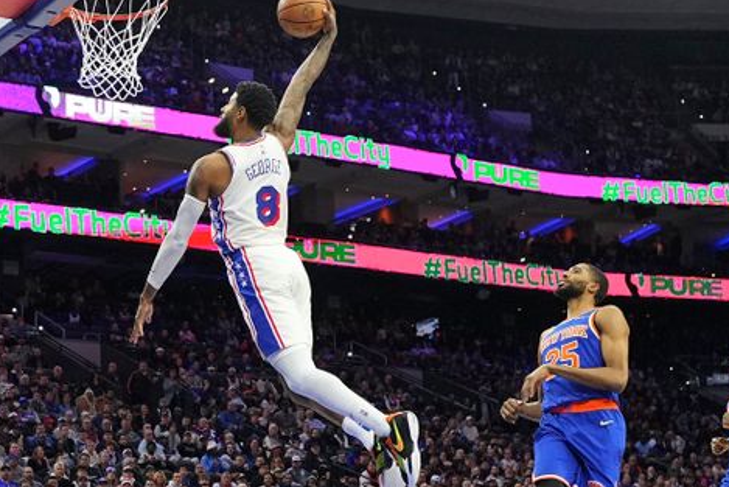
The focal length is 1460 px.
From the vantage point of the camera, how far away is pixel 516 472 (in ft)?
93.9

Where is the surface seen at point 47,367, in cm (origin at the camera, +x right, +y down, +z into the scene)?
(-608, 239, 2834)

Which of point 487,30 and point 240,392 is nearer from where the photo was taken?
point 240,392

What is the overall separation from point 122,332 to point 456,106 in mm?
12872

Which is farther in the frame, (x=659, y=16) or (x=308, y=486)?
(x=659, y=16)

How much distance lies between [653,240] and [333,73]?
1241 centimetres

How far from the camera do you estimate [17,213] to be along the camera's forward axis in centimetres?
3011

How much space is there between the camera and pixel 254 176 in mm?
7399

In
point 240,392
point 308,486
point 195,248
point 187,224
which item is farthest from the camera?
point 195,248

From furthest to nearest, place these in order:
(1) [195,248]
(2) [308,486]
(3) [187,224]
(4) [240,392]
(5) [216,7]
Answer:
(5) [216,7] > (1) [195,248] > (4) [240,392] > (2) [308,486] > (3) [187,224]

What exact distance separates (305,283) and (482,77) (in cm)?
3535

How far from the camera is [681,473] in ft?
102

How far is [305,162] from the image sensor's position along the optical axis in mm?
36039

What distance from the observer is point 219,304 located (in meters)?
35.9

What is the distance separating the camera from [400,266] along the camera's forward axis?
3553 cm

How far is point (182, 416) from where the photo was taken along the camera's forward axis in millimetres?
26242

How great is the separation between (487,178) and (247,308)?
97.5 ft

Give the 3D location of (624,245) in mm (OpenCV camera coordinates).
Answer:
(7563, 41, 42238)

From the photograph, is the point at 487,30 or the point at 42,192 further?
the point at 487,30

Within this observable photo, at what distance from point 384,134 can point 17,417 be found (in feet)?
48.7

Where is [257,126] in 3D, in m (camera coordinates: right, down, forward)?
(-0.56, -0.61, 7.65)

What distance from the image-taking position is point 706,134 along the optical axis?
1719 inches

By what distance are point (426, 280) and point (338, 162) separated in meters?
5.72
